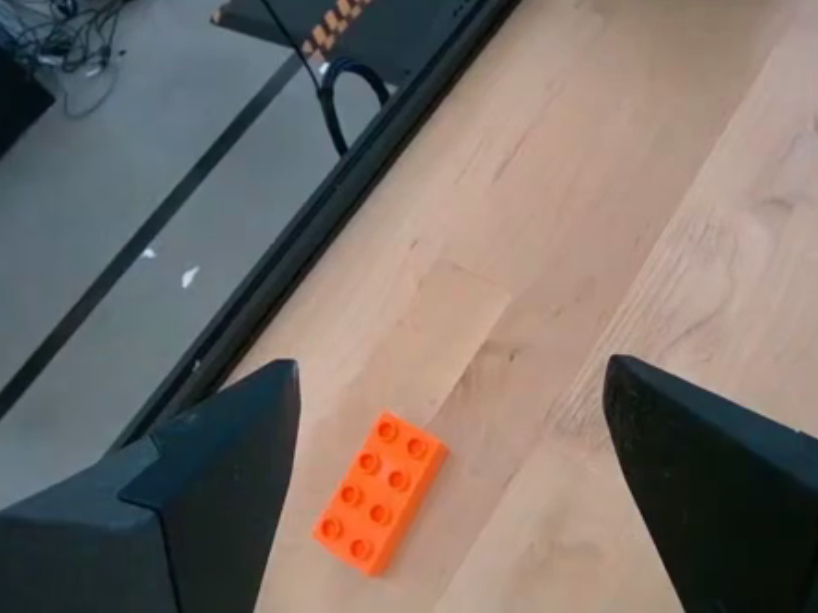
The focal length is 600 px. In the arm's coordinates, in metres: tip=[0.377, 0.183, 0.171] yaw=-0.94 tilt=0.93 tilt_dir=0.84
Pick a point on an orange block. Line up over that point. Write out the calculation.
Orange block: pixel (379, 492)
Where the gripper would land: (532, 538)
Offset right in the image ≈ -0.063 m
Offset up in the image ≈ 0.019 m
Image right, in the arm's axes = (cos(yaw), sin(yaw)) = (cos(-0.94), sin(-0.94)) = (0.590, -0.808)
Image up, in the arm's axes = (-sin(yaw), cos(yaw)) = (0.808, 0.590)
Move = offset right · image right + offset up · image up = -0.063 · (0.590, -0.808) + 0.019 · (0.808, 0.590) = (-0.022, 0.062) m
Goal = tip + move = (0.377, 0.183) + (-0.022, 0.062) = (0.355, 0.245) m
Distance to move = √((-0.022)² + 0.062²) = 0.066 m
Lined up before moving (within 0.02 m)? 0.066 ≥ 0.02, so no
